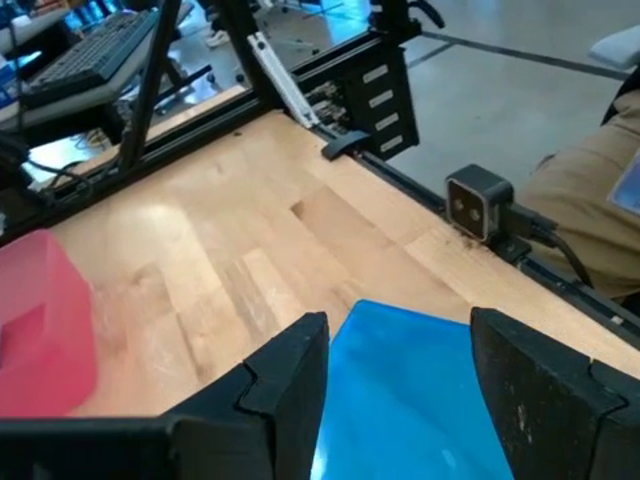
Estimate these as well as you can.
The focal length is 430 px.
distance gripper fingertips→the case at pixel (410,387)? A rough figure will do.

roughly 163 mm

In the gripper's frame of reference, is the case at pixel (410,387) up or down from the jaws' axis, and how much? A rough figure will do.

112 mm down

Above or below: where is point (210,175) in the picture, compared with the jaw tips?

above

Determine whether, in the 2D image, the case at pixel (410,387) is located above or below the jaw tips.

below

